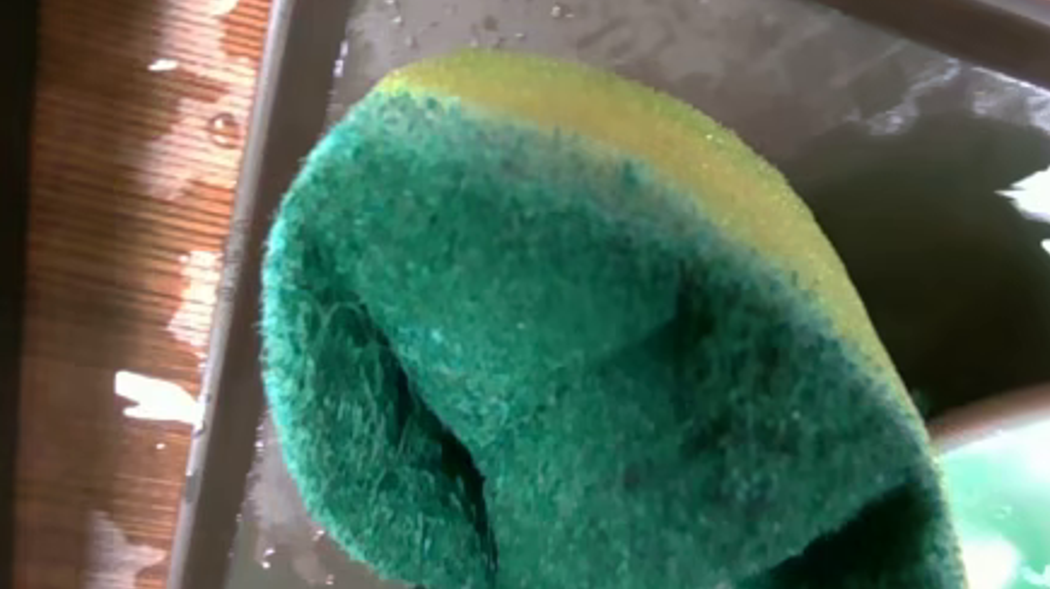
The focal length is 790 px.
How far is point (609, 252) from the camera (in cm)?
6.5
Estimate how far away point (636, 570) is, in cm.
6.6
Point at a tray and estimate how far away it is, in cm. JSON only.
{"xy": [1046, 172], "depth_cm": 19.1}
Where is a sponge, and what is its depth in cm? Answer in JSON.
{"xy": [604, 440], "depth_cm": 6.8}
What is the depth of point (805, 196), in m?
0.189
